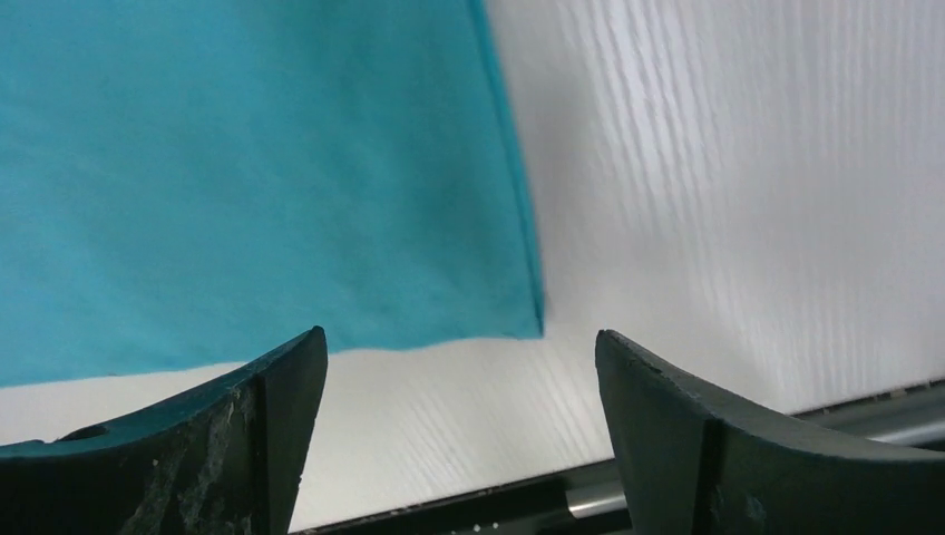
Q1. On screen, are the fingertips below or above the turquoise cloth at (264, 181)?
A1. Below

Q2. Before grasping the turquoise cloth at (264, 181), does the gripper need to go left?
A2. Yes

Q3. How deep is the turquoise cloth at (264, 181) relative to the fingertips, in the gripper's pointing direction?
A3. 1.8 inches

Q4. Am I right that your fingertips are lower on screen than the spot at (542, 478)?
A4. No

